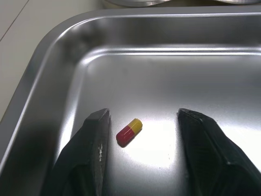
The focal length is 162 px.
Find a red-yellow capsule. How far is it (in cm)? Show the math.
Location: (129, 131)
Endpoints: (118, 143), (140, 121)
Apparent size = sqrt((140 - 118)^2 + (143 - 121)^2) = 31 px
Physical size ≈ 1.9 cm
Depth = focal length * physical size / apparent size = 162 * 1.9 / 31 = 9.9 cm
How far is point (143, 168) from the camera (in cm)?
9.0
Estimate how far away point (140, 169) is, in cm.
9.0
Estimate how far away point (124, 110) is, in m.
0.109
